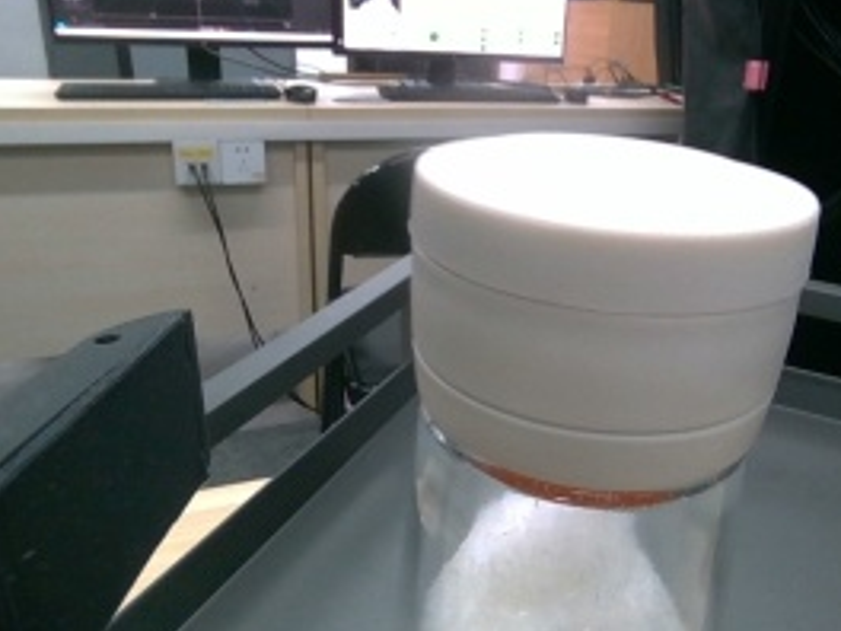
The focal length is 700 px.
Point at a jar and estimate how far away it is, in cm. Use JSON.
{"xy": [610, 250], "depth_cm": 8.5}
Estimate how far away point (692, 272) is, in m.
0.086
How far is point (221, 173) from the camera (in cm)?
135.3
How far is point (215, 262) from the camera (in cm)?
142.7
